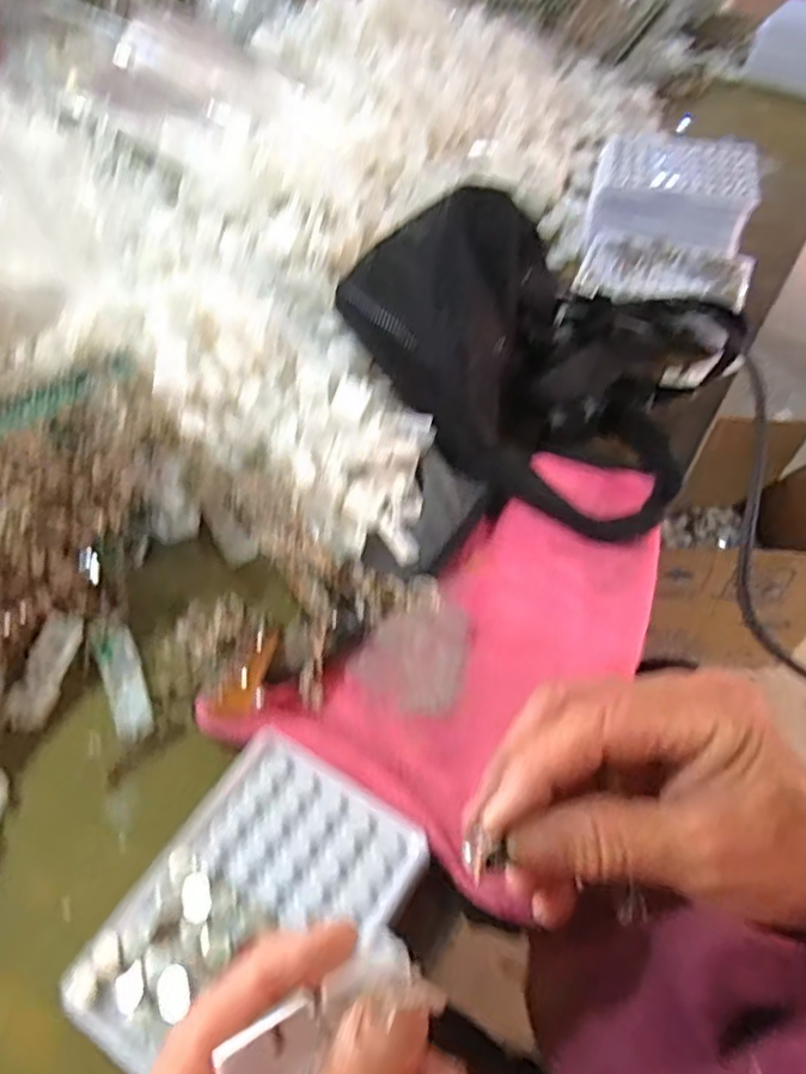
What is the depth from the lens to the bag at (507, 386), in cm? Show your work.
Edges: (335, 290), (679, 467)
Actual span across the view ≈ 26.2 cm
Apparent span = √((679 - 335)² + (467 - 290)²) = 387 px
Focal length ≈ 700 px
Distance from the camera = focal length · actual span / apparent span = 700 · 26.2 / 387 = 47.4 cm
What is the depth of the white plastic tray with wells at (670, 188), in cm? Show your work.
Edges: (588, 196), (759, 195)
Actual span across the view ≈ 14.9 cm
Apparent span = √((759 - 588)² + (196 - 195)²) = 171 px
Distance from the camera = focal length · actual span / apparent span = 700 · 14.9 / 171 = 61.0 cm
